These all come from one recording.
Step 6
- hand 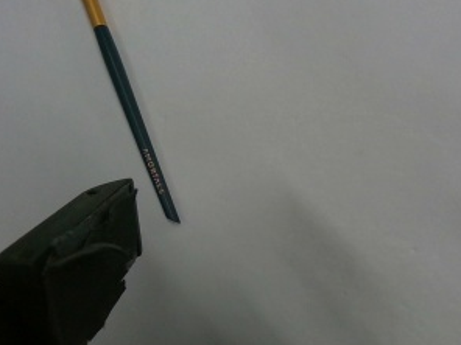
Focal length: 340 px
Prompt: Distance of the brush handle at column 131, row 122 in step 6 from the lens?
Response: Around 17.5 centimeters

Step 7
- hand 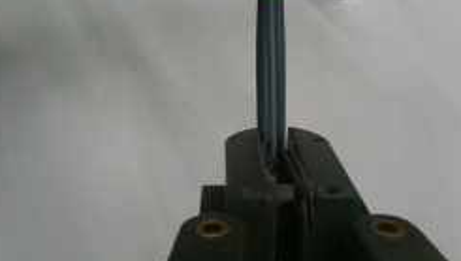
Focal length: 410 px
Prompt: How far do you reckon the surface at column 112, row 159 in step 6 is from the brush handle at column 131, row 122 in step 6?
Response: Around 2.1 centimeters

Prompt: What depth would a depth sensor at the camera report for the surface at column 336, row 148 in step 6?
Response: Around 16.6 centimeters

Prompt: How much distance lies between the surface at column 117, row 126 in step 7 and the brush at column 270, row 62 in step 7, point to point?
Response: Around 19.1 centimeters

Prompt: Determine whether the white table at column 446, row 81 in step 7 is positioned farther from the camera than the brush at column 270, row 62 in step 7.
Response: Yep

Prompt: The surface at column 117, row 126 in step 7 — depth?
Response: Around 26.4 centimeters

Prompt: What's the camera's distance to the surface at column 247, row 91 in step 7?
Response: Around 27.5 centimeters

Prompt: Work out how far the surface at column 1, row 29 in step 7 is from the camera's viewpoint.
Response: Around 32.6 centimeters

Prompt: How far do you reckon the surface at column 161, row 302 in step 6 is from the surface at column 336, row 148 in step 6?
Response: Around 11.1 centimeters

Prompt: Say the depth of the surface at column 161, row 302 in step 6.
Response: Around 15.8 centimeters

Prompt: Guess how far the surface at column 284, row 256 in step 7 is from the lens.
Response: Around 8.3 centimeters

